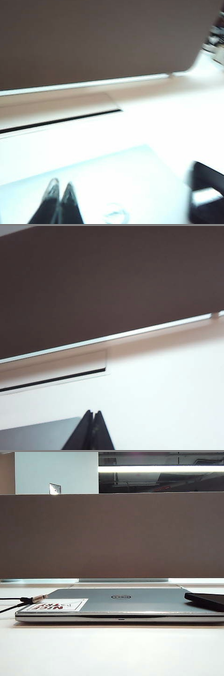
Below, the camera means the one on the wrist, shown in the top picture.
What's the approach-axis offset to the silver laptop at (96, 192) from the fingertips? 214 mm.
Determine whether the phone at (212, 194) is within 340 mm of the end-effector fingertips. Nope.
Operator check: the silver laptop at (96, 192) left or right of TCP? Right.
